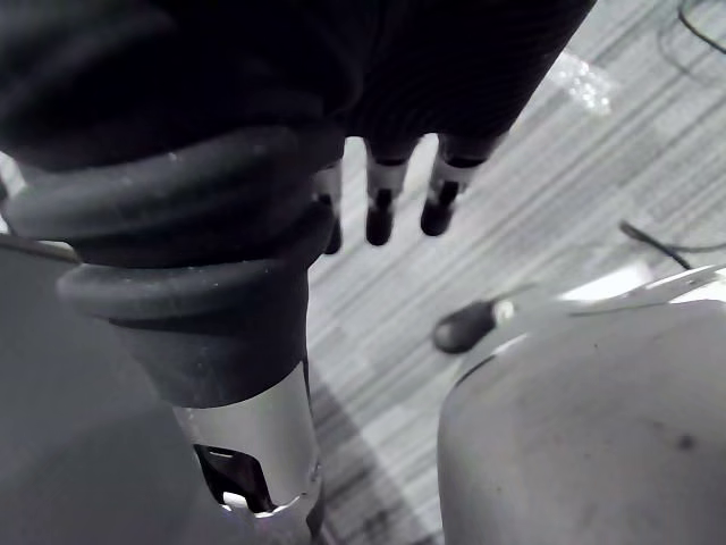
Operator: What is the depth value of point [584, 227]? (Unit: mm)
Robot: 551
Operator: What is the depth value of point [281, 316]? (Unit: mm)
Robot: 66
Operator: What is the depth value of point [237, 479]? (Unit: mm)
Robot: 81
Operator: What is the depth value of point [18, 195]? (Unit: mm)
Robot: 48
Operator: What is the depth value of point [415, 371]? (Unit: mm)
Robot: 609
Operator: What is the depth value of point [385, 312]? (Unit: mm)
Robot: 635
